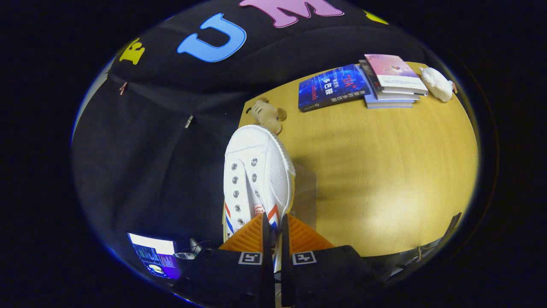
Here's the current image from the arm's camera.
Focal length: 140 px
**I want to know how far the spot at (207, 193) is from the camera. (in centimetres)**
90.0 cm

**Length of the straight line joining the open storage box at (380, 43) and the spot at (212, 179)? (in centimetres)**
open storage box not visible

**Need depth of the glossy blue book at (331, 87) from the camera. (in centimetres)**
39.5 cm

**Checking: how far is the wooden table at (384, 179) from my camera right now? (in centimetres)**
27.5 cm

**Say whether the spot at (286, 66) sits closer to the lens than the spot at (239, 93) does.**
yes

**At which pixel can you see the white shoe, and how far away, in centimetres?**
(257, 175), 14.7 cm

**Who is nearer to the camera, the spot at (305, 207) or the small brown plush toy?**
the spot at (305, 207)

